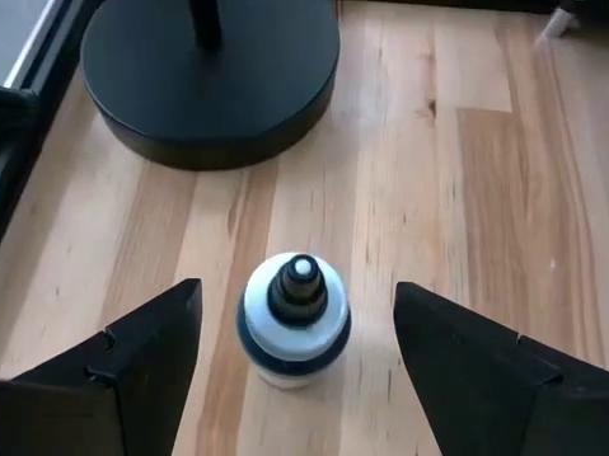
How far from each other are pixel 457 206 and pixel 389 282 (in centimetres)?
5.9

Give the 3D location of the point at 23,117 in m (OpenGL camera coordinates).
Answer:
(-0.154, 0.061, -0.212)

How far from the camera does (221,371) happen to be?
0.616ft

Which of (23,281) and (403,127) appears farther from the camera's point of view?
(403,127)

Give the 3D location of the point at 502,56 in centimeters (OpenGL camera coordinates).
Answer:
(12.8, 11.1, -27.7)

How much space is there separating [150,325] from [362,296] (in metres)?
0.14

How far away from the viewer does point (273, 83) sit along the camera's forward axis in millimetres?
225

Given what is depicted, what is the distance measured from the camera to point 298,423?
181mm

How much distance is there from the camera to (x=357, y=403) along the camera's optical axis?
186 millimetres

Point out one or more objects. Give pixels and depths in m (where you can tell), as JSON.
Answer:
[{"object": "bottle", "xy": [294, 320]}, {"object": "desk", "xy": [495, 189], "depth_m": 0.235}]

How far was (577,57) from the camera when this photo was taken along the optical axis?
0.28 metres

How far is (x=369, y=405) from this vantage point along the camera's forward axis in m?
0.19

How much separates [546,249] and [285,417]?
6.14 inches

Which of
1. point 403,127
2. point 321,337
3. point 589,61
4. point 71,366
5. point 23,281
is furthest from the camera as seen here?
point 589,61

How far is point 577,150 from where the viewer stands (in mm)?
248

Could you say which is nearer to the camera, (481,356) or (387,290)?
(481,356)

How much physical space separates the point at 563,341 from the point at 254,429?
0.15 metres

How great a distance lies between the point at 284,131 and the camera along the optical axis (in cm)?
22.3
